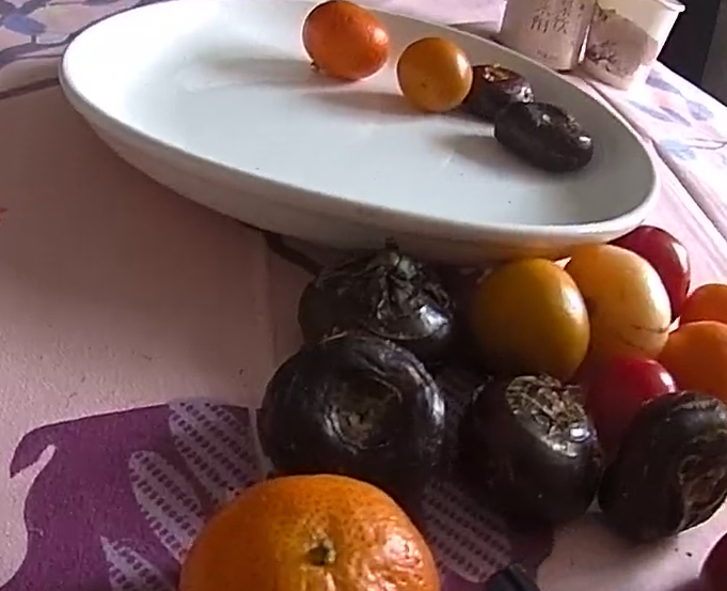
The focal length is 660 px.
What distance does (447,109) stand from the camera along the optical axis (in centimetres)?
32.8

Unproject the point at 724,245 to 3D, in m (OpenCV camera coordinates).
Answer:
(0.195, -0.033, 0.315)

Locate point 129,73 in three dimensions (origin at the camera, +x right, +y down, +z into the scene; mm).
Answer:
(-100, -104, 274)

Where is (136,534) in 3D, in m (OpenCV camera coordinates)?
(-0.049, 0.052, 0.131)

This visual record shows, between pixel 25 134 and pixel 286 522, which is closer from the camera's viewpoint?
pixel 286 522

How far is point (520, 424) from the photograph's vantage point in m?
0.15

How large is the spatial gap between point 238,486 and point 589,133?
25.3 cm

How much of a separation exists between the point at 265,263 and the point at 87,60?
0.12 m

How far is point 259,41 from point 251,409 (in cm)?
24.7

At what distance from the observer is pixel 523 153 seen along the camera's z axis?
0.29 m

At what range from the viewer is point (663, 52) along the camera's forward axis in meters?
1.40

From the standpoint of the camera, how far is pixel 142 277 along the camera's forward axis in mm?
193

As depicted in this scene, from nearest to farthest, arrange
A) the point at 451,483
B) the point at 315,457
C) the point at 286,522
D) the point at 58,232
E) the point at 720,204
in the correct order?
the point at 286,522 → the point at 315,457 → the point at 451,483 → the point at 58,232 → the point at 720,204

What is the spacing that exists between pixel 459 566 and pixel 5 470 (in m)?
0.11

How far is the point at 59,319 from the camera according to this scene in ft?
0.57

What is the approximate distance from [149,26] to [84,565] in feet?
0.88

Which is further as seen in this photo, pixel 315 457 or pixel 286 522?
pixel 315 457

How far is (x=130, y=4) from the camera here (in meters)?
0.41

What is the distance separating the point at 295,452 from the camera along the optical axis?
14.2 centimetres

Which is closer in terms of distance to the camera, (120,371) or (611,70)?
(120,371)

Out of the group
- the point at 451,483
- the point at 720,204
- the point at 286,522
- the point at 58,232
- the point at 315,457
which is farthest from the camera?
the point at 720,204

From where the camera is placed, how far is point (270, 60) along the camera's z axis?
335mm

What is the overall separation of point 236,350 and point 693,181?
319mm
